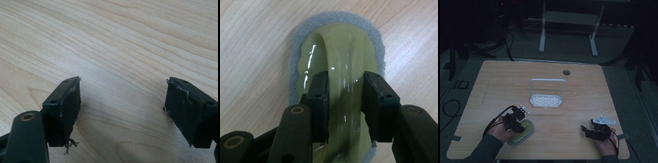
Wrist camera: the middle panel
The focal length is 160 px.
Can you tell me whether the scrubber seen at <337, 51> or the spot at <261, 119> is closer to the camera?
The scrubber seen at <337, 51>.
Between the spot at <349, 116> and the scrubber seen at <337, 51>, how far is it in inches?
About 1.6 inches.
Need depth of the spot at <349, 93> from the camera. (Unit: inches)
About 3.8 inches.
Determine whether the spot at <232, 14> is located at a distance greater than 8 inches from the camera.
No.
